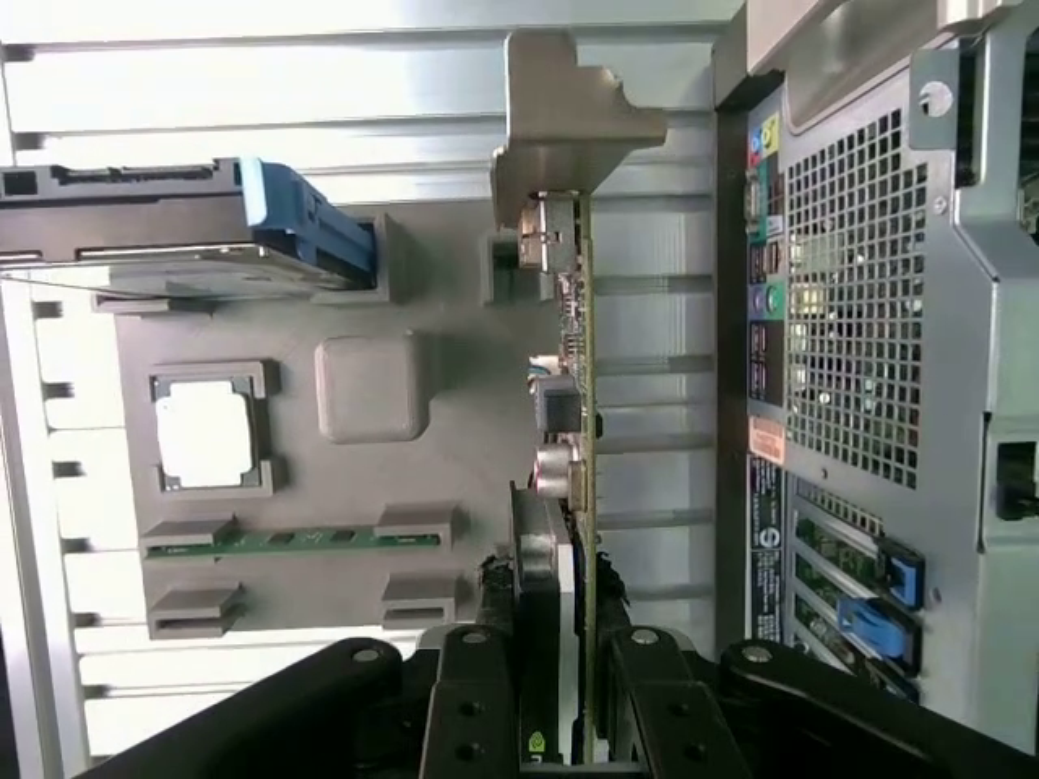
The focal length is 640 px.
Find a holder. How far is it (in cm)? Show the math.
Position in the image: (374, 391)
Edges: (317, 393), (427, 384)
Size in the image = sqrt((427 - 317)^2 + (393 - 384)^2) = 110 px
Real size ≈ 3.0 cm
Depth = focal length * real size / size in the image = 640 * 3.0 / 110 = 17.5 cm
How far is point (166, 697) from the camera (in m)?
0.336
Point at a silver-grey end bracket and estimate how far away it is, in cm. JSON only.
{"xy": [567, 132], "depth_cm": 10.8}
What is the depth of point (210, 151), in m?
0.306
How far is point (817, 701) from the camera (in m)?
0.090
